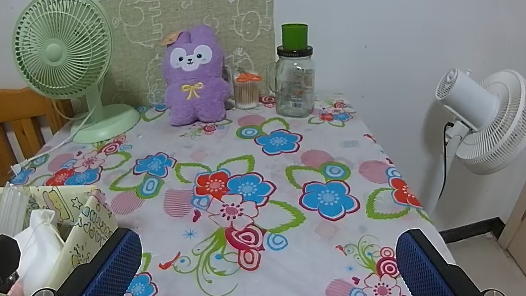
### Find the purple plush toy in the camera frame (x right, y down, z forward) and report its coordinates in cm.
-14.5, -10.3, 61.0

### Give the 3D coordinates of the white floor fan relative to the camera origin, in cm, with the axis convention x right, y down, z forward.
56.2, -8.0, 60.2

